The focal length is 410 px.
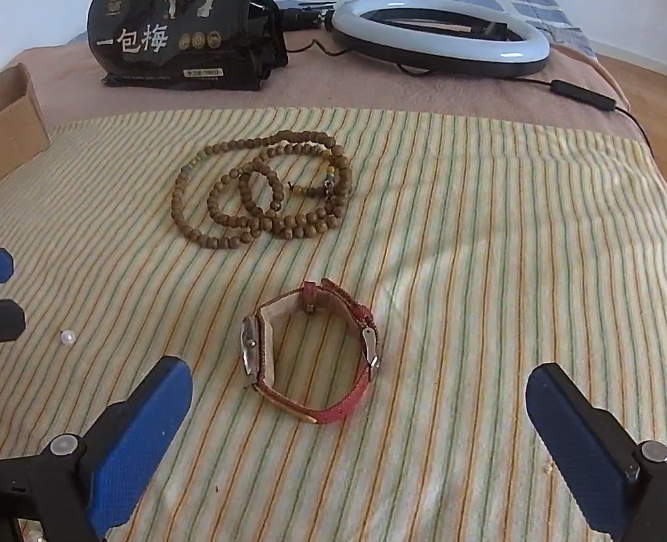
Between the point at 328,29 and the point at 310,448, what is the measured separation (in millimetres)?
452

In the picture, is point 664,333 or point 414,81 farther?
point 414,81

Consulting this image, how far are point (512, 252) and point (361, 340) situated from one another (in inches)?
3.93

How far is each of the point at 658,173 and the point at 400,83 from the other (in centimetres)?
24.2

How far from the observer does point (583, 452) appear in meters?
0.070

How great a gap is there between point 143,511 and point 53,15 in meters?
0.940

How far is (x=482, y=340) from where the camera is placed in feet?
0.593

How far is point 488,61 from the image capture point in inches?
12.61

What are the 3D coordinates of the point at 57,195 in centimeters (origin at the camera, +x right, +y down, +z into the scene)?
(-22.3, -5.6, 27.2)

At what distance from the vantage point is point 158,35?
34.1cm

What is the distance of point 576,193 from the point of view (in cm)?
23.1

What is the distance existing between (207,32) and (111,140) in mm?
131

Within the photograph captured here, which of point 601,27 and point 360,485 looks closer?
point 360,485

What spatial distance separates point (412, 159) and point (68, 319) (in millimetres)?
237

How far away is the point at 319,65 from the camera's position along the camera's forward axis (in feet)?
1.227

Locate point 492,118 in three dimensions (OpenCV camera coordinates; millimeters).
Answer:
(128, -123, 299)

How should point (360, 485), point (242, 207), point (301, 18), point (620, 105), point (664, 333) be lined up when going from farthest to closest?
point (301, 18) > point (620, 105) > point (242, 207) > point (664, 333) > point (360, 485)

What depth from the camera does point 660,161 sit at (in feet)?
2.570

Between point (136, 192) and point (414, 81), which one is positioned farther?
point (414, 81)

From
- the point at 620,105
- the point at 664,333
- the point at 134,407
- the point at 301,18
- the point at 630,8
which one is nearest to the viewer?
the point at 134,407

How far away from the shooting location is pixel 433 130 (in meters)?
0.281

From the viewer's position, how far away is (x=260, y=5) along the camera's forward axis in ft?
1.000

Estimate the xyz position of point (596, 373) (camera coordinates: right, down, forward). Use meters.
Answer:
(0.123, 0.051, 0.162)
